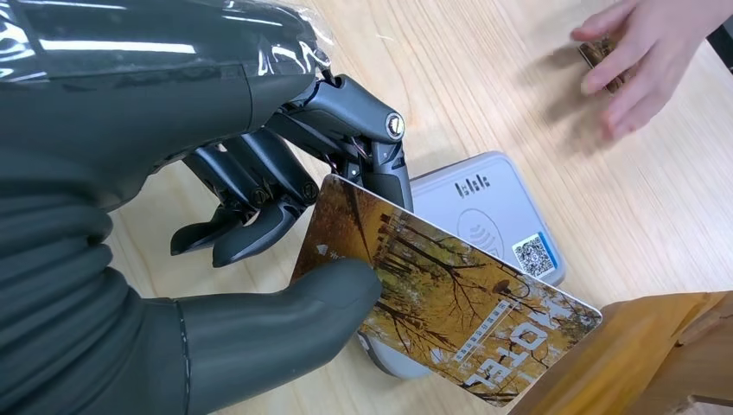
From this vantage point, how far off is pixel (610, 145)?
=> 28.3 cm
